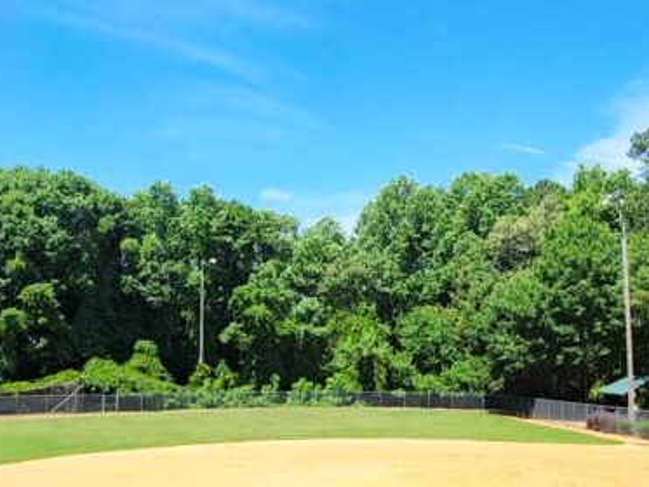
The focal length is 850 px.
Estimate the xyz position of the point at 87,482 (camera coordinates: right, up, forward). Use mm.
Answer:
(-7421, -7605, 26351)

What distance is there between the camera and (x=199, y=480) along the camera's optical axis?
26558 millimetres

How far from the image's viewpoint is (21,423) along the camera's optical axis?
180ft

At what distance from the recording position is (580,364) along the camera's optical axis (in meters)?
63.0

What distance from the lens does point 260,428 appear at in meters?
50.2

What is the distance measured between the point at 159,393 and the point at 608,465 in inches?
1818

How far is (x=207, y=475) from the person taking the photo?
2784cm

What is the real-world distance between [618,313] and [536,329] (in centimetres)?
630

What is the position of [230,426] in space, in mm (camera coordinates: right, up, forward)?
(-5638, -11279, 50773)

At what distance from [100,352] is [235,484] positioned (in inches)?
2180

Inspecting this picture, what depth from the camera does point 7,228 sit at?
2999 inches

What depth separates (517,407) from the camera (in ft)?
216

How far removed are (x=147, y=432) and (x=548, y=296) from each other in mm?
31858

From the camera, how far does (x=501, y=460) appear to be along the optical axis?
105ft

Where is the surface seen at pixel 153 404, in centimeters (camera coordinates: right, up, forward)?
(-1372, -1324, 6826)

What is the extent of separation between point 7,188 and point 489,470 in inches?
2539

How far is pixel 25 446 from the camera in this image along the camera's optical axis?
38.5m
